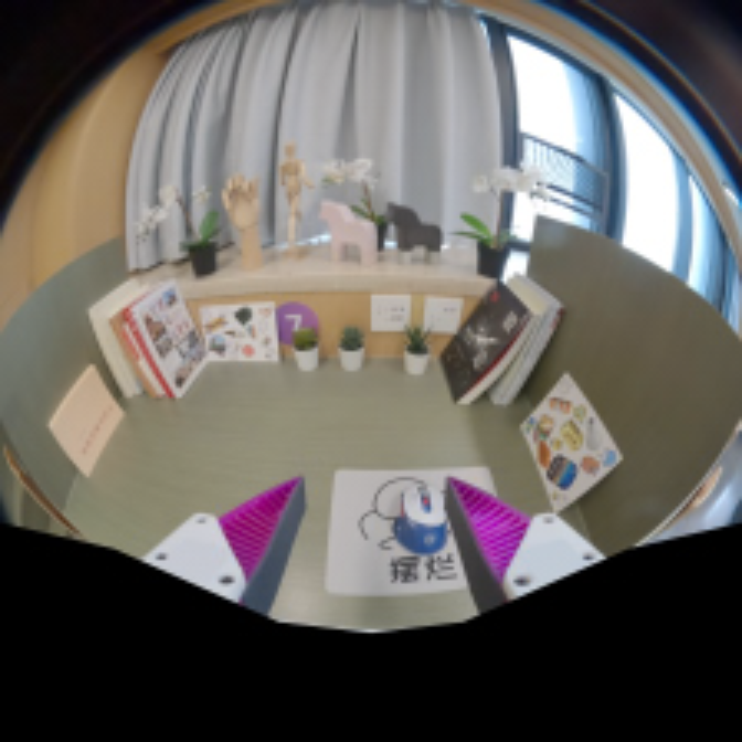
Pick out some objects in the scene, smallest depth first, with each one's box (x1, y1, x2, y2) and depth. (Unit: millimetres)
blue and white computer mouse: [394, 484, 447, 553]; 326 mm
white mouse pad: [325, 467, 494, 596]; 326 mm
sticker sheet card: [520, 374, 623, 513]; 384 mm
book: [487, 275, 563, 404]; 444 mm
book: [123, 278, 205, 398]; 514 mm
wooden mannequin figure: [222, 176, 262, 272]; 522 mm
book: [441, 282, 533, 404]; 545 mm
white potted orchid: [321, 159, 388, 252]; 577 mm
white potted orchid: [454, 166, 550, 278]; 587 mm
white potted orchid: [136, 186, 219, 275]; 594 mm
black horse figurine: [388, 202, 444, 262]; 601 mm
wooden mannequin figure: [278, 142, 315, 258]; 603 mm
pink horse figurine: [318, 199, 378, 265]; 608 mm
small potted succulent: [404, 325, 431, 374]; 634 mm
small potted succulent: [338, 325, 364, 371]; 637 mm
purple round sign: [275, 301, 318, 344]; 646 mm
small potted succulent: [292, 328, 318, 371]; 646 mm
sticker sheet card: [199, 301, 278, 361]; 651 mm

